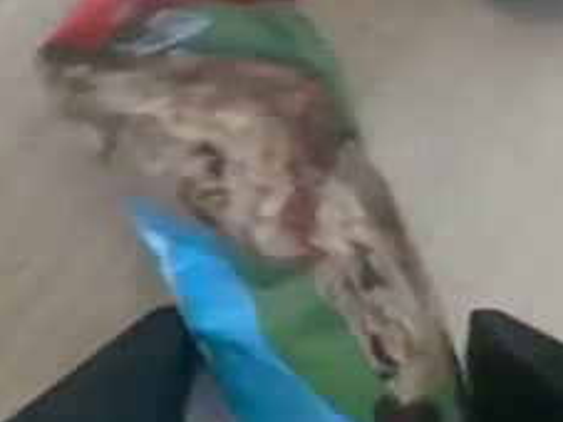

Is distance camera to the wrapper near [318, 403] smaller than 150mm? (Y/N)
Y.

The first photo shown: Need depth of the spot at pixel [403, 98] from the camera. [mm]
108mm.

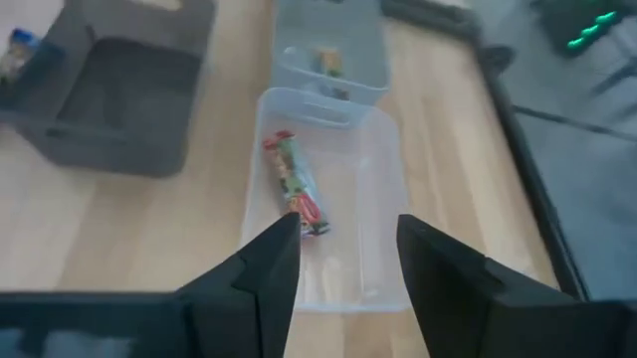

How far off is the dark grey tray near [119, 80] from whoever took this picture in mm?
344mm.

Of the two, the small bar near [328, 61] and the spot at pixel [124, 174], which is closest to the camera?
The spot at pixel [124, 174].

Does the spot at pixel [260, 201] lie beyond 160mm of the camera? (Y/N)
Y.

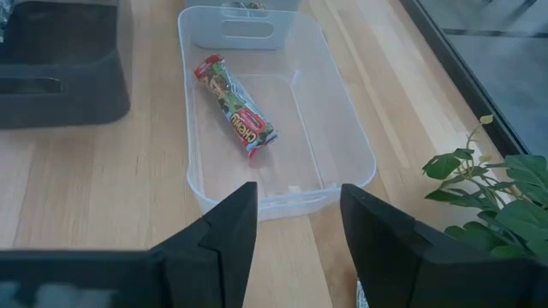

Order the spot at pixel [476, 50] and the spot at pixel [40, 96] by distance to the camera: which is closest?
The spot at pixel [40, 96].

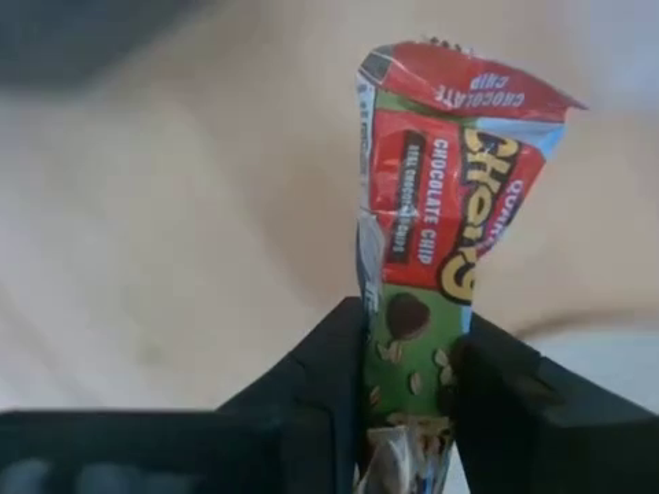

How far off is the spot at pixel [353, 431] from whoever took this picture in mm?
75mm.

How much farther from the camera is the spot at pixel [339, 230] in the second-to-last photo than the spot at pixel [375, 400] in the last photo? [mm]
191mm.

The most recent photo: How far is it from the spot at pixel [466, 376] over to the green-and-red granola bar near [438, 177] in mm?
36mm.

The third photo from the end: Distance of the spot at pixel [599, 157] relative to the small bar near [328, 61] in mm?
2666mm.

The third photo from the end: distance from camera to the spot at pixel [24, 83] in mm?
253mm.

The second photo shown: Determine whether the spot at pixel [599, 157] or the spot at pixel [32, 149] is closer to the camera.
The spot at pixel [32, 149].

